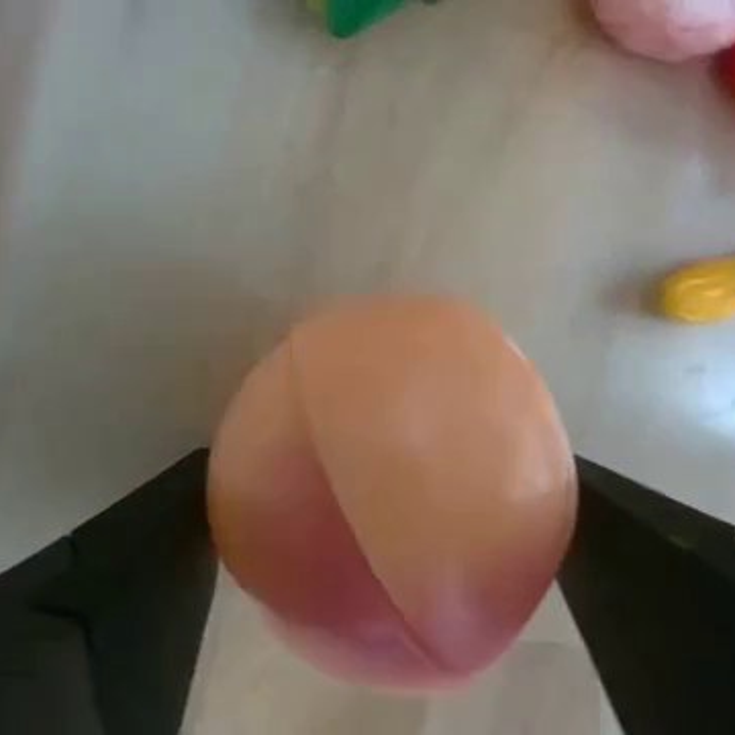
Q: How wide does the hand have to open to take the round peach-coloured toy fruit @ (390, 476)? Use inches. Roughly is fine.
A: Approximately 2 in
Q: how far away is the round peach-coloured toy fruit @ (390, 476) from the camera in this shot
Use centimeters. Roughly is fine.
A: Approximately 8 cm
